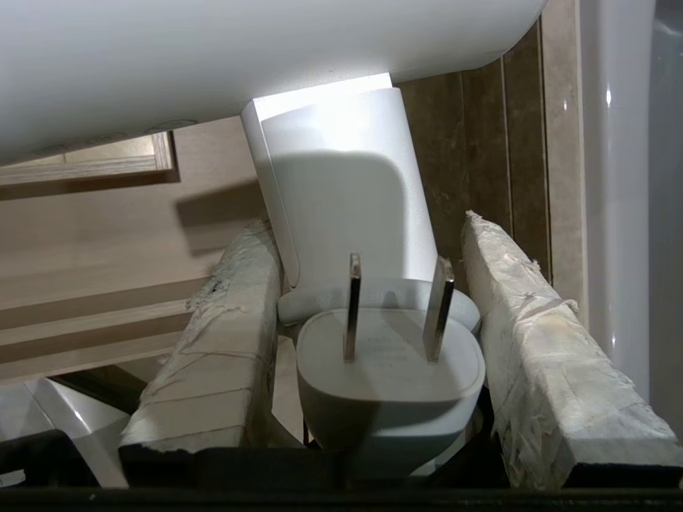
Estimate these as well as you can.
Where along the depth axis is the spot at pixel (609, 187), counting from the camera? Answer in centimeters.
About 46.6 cm
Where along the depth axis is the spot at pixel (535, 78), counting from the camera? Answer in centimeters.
About 46.6 cm
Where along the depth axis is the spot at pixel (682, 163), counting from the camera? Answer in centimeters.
About 49.0 cm
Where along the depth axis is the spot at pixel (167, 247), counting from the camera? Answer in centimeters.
About 64.6 cm
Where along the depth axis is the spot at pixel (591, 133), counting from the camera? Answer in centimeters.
About 46.1 cm
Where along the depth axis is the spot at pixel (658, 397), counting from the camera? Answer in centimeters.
About 51.0 cm
